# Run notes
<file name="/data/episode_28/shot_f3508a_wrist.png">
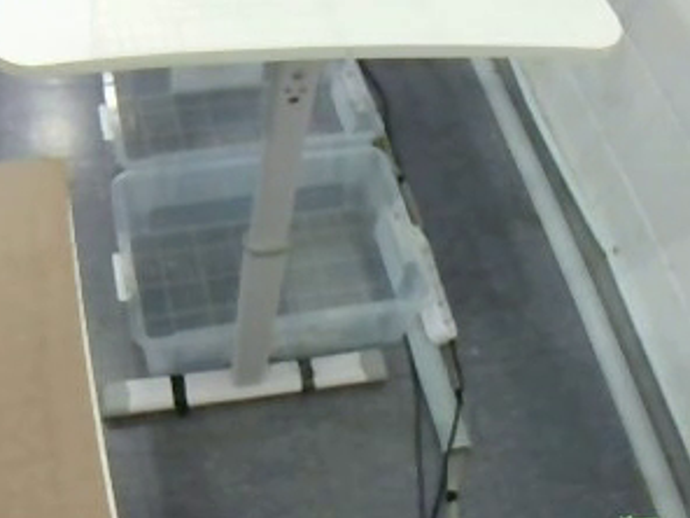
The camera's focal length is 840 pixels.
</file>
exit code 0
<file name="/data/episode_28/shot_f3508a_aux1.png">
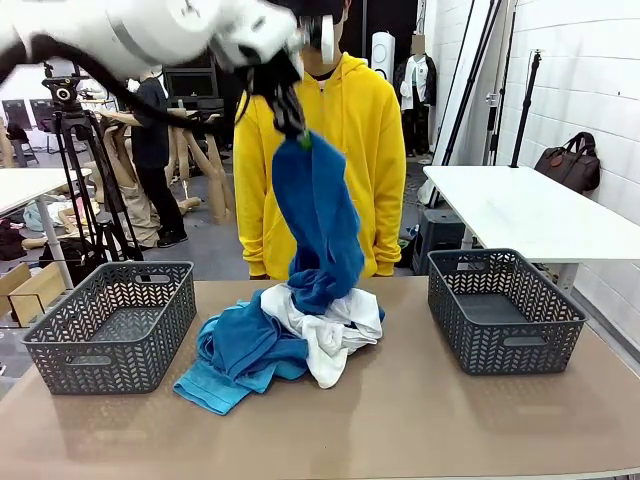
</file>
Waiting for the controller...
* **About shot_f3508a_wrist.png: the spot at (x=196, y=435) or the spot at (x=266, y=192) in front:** the spot at (x=266, y=192)
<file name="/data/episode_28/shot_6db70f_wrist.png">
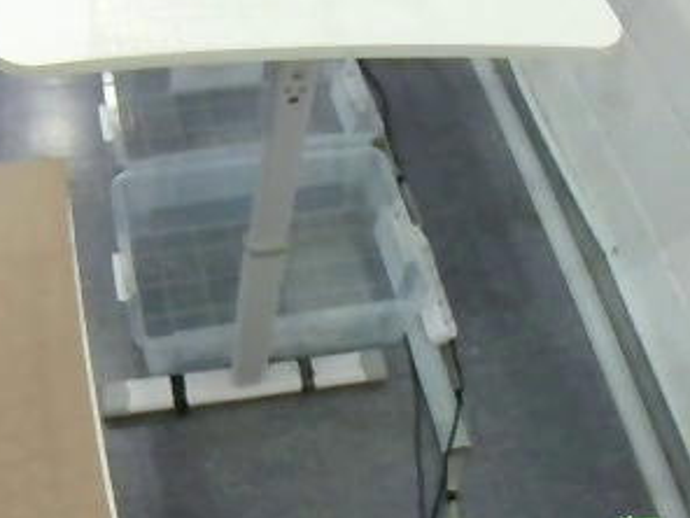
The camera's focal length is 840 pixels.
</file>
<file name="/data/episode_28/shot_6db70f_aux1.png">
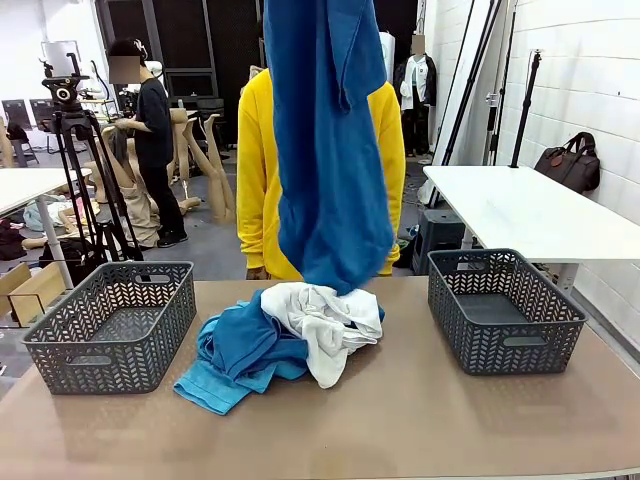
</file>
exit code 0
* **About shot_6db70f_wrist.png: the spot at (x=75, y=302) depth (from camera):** 0.52 meters
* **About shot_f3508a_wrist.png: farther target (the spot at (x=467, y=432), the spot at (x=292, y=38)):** the spot at (x=467, y=432)
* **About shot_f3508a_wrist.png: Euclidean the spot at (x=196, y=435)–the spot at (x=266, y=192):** 0.55 meters
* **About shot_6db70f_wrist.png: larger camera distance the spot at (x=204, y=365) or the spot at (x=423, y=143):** the spot at (x=423, y=143)
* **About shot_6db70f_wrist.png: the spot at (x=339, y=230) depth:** 1.71 meters
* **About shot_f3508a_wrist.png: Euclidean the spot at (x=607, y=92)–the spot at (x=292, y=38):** 1.09 meters
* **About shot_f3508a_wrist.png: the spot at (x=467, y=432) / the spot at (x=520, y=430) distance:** 0.10 meters
